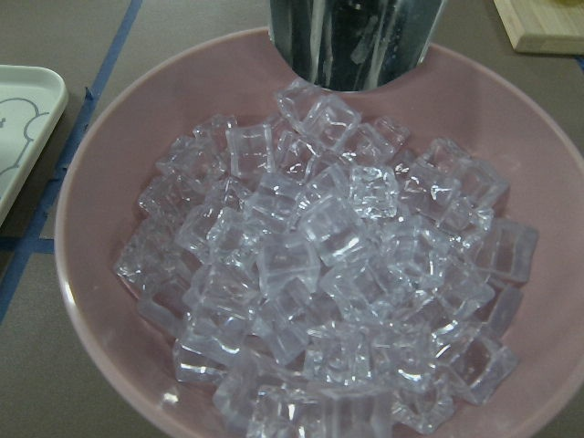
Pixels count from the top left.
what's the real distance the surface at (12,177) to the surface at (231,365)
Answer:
21.3 cm
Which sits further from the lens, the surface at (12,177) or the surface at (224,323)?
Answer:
the surface at (12,177)
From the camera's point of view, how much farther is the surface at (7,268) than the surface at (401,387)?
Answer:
8.2 cm
